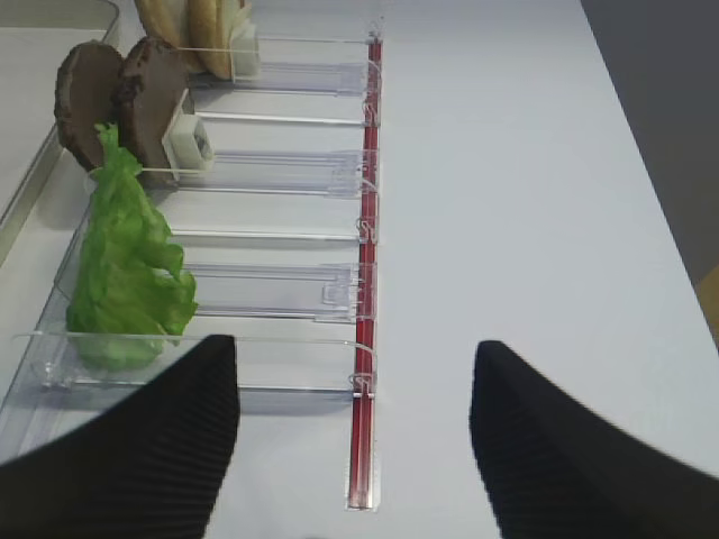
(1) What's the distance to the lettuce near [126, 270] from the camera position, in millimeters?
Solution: 273 mm
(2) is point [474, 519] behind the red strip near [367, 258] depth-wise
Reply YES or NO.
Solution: NO
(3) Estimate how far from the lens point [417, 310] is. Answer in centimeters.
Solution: 33.1 cm
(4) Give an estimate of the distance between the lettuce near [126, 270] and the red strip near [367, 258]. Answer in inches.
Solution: 5.6 in
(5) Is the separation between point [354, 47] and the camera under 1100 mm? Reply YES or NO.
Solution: YES
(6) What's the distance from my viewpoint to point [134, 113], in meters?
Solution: 0.317 m
